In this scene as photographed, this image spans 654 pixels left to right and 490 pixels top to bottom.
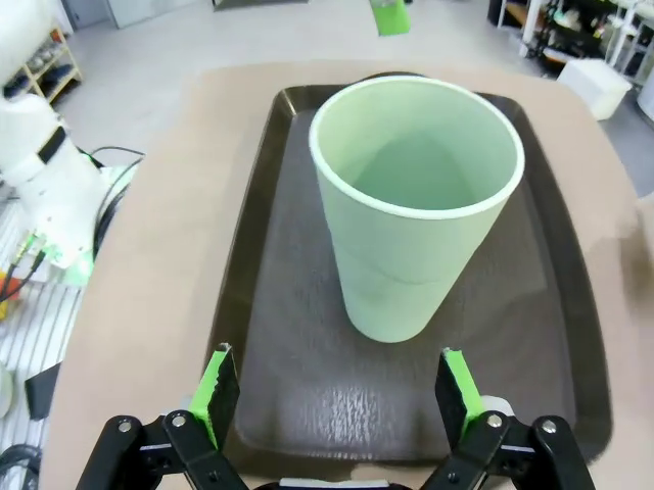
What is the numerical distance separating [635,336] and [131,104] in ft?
8.33

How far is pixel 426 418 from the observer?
226 millimetres

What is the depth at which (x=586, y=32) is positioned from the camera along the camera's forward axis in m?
1.68

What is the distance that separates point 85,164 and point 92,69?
294.9cm

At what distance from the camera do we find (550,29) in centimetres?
177.5

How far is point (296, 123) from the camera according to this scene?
1.282ft

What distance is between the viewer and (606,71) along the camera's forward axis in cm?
157.3

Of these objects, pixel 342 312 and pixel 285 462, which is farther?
pixel 342 312

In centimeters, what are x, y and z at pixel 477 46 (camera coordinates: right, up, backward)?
(101.4, 144.0, -215.8)

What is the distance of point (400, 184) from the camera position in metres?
0.21

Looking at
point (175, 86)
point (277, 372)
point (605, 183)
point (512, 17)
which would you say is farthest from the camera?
point (512, 17)

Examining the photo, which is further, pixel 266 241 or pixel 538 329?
pixel 266 241

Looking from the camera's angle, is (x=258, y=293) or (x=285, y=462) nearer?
(x=285, y=462)

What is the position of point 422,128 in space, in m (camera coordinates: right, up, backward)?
(0.046, 0.064, -0.178)

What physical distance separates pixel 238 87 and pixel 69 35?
15.907ft

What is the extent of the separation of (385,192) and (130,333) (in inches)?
9.13

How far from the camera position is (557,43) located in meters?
1.90

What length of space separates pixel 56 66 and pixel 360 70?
324.3 cm

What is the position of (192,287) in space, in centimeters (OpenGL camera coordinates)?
(-11.6, -2.8, -29.4)

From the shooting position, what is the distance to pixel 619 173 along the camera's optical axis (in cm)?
34.0

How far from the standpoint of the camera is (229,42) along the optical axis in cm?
230.5

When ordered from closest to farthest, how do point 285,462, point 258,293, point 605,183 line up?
point 285,462 → point 258,293 → point 605,183

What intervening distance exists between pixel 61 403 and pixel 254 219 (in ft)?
0.78
